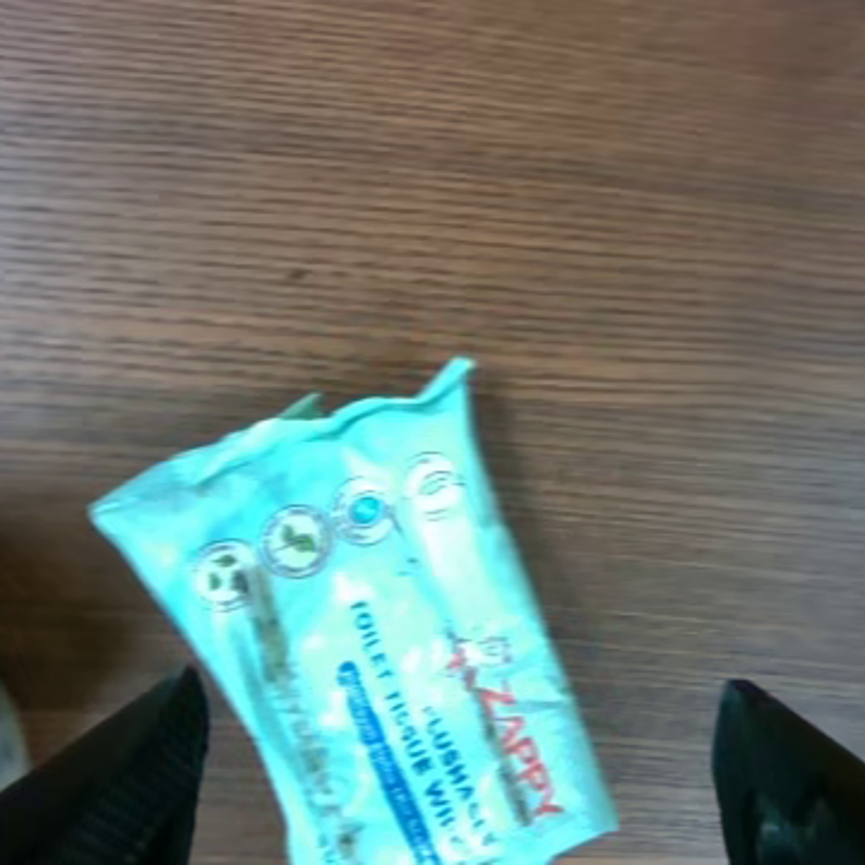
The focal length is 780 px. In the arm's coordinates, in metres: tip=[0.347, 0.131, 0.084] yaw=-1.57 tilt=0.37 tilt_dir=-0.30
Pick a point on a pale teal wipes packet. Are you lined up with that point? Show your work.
Pale teal wipes packet: pixel (313, 539)
Going straight down, the gripper lands at: (420, 570)
Error right in the picture ≈ -0.022 m
Error up in the picture ≈ 0.007 m
Picture right, in the arm's axes = (cos(yaw), sin(yaw)) = (cos(-1.57), sin(-1.57)) = (0.001, -1.000)
Picture up, in the arm's axes = (-sin(yaw), cos(yaw)) = (1.000, 0.001)
Move = error right × picture right + error up × picture up = -0.022 × (0.001, -1.000) + 0.007 × (1.000, 0.001) = (0.007, 0.022) m
New position = tip + move = (0.347, 0.131) + (0.007, 0.022) = (0.354, 0.153) m
Length of the move = √(0.007² + 0.022²) = 0.023 m
Lined up (within 0.02 m)? 0.023 ≥ 0.02, so no
